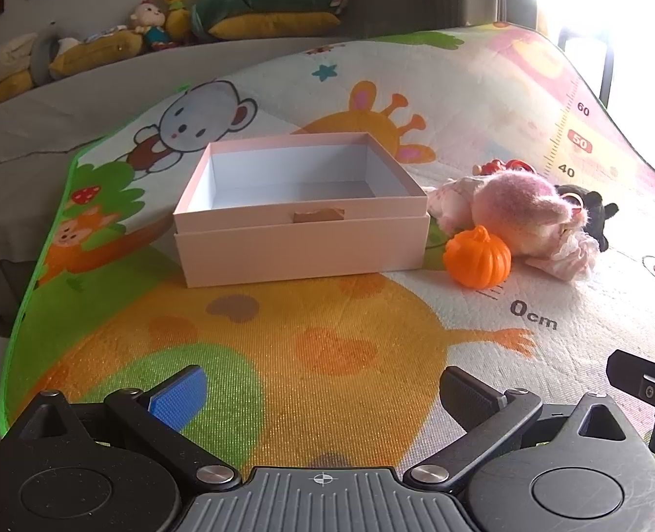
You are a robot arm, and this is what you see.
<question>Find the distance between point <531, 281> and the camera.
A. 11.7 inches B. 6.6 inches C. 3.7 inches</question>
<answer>A</answer>
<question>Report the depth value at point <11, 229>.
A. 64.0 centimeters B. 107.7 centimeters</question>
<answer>A</answer>
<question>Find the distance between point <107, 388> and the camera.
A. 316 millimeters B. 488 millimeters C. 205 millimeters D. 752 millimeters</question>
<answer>C</answer>
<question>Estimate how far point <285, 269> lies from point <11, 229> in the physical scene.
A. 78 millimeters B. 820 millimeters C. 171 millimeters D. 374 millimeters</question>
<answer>B</answer>
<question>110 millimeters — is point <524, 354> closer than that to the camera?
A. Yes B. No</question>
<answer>B</answer>
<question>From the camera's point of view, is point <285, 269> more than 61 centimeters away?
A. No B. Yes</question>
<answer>A</answer>
